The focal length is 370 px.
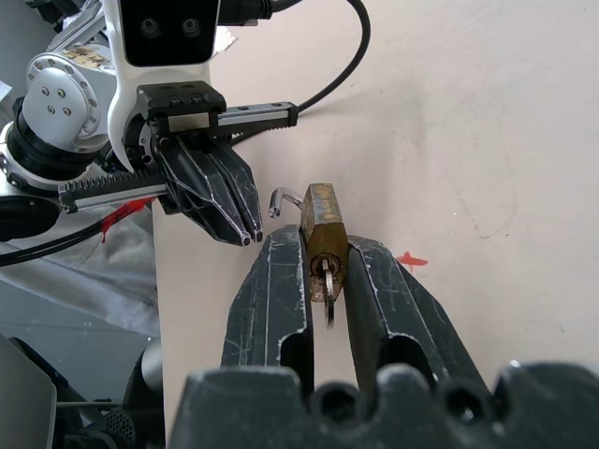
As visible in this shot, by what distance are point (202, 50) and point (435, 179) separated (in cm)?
15.0

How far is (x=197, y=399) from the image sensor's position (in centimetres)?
4.8

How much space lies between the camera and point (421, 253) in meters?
0.201

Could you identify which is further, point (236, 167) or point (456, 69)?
point (456, 69)

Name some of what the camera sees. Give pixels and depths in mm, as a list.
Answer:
- small silver key (327, 282): 86 mm
- brass padlock (323, 220): 89 mm

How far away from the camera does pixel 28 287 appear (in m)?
0.757

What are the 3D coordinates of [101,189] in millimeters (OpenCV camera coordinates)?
(-89, -16, 172)

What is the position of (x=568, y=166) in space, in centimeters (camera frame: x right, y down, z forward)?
(14.2, -3.0, 18.9)

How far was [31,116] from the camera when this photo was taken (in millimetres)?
251

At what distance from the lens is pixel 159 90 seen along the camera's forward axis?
0.171 meters

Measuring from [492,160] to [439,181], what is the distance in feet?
0.103

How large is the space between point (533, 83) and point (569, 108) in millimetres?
32

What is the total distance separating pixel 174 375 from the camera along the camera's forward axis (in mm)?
241

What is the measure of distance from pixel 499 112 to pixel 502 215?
7.9 cm

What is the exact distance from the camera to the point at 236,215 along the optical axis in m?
0.140

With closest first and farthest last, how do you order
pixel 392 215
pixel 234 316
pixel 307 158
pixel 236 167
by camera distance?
pixel 234 316 → pixel 236 167 → pixel 392 215 → pixel 307 158

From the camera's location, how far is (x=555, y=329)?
5.95 inches

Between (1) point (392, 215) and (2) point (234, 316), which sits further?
(1) point (392, 215)
